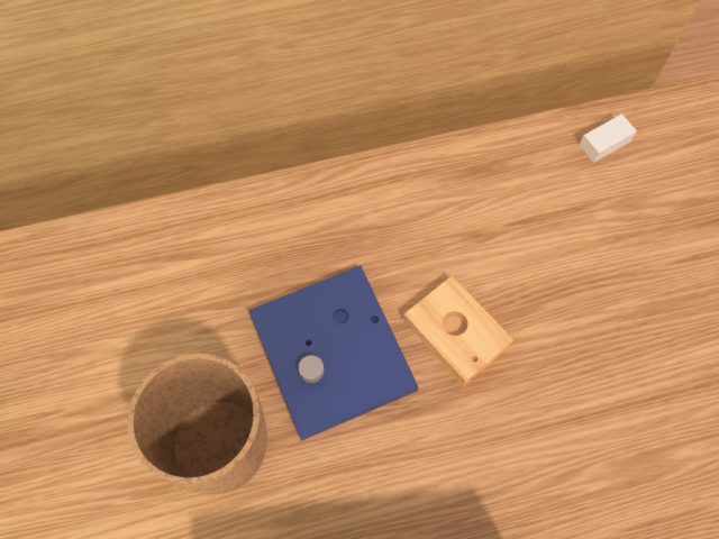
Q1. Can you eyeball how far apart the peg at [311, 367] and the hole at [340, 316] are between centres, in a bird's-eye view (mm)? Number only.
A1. 47

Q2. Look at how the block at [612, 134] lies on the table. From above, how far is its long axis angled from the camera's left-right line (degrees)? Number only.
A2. 31

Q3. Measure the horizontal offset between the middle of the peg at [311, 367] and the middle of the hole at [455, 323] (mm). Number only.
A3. 111

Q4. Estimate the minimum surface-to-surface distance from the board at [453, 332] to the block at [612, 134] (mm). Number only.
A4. 162

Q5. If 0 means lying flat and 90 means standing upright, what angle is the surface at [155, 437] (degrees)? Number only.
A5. 86

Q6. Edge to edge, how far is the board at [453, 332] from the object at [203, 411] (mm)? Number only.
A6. 127

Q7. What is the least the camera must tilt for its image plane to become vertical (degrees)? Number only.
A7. 67

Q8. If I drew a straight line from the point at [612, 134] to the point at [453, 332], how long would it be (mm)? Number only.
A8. 215

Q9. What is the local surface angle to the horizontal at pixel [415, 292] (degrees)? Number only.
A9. 0

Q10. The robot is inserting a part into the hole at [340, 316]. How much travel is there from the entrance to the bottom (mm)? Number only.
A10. 4

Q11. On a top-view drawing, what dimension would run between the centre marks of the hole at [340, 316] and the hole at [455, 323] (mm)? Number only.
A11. 85

